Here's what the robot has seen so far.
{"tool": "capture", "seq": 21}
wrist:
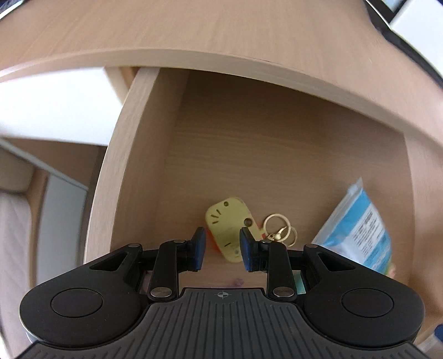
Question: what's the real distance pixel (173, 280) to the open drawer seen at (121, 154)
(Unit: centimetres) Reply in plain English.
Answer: Approximately 7 centimeters.

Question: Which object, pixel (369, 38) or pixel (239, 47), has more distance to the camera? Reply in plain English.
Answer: It would be pixel (369, 38).

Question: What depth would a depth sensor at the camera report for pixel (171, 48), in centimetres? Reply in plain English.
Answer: About 10 centimeters from the camera.

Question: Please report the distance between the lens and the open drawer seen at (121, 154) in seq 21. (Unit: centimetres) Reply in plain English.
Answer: Around 10 centimeters.

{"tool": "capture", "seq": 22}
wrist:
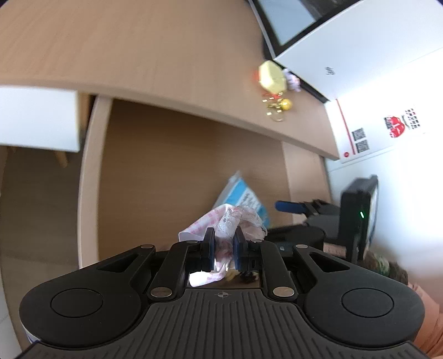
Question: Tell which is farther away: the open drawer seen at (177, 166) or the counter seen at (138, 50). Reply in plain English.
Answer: Looks like the open drawer.

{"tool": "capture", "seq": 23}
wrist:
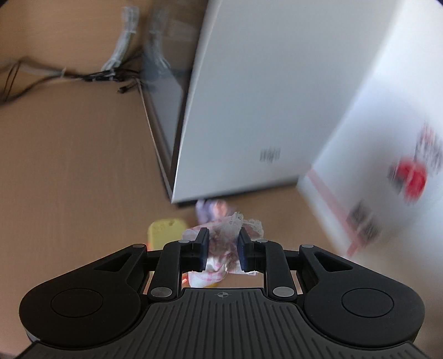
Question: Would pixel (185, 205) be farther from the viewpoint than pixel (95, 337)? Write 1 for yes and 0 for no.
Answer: 1

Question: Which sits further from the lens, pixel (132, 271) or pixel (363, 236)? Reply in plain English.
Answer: I'd go with pixel (363, 236).

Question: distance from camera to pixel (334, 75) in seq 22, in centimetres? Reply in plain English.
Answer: Roughly 32 centimeters from the viewpoint.

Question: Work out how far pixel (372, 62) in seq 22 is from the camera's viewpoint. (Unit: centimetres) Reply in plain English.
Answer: The depth is 27 centimeters.

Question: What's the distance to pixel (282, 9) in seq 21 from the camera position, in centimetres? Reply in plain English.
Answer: The camera is 12 centimeters from pixel (282, 9) in seq 21.

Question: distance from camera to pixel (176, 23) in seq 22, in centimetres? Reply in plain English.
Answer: It's about 24 centimeters away.

